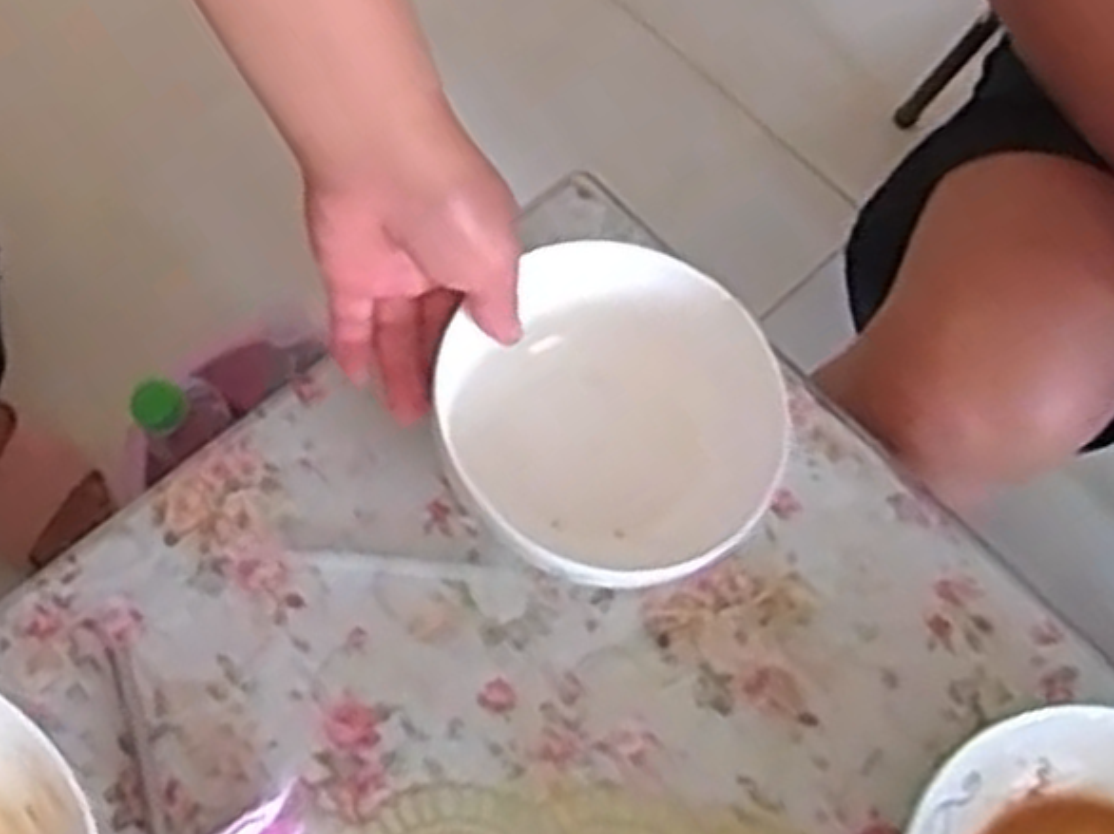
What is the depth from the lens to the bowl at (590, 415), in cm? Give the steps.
Edge pixels: (432, 410), (791, 412)
True size parallel to the image plane ≈ 15.1 cm
Size in the image = sqrt((791 - 432)^2 + (412 - 410)^2) = 359 px
Focal length ≈ 1420 px
Depth = focal length * true size / size in the image = 1420 * 15.1 / 359 = 59.7 cm
